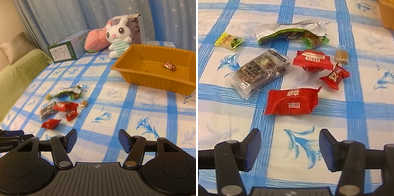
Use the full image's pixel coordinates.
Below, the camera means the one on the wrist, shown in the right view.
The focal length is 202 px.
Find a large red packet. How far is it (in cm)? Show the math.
Location: (292, 100)
Endpoints: (266, 104), (318, 100)
Apparent span = sqrt((318 - 266)^2 + (104 - 100)^2) = 52 px
Physical span: about 6.3 cm
Depth = focal length * physical span / apparent span = 202 * 6.3 / 52 = 24.5 cm
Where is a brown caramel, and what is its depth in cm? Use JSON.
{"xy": [341, 55], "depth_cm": 31.1}
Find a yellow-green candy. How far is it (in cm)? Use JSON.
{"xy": [229, 40], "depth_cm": 31.6}
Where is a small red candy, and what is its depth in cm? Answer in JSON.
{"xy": [334, 76], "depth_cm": 27.1}
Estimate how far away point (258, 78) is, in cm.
26.0
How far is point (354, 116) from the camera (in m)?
0.254
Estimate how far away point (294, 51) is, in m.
0.323
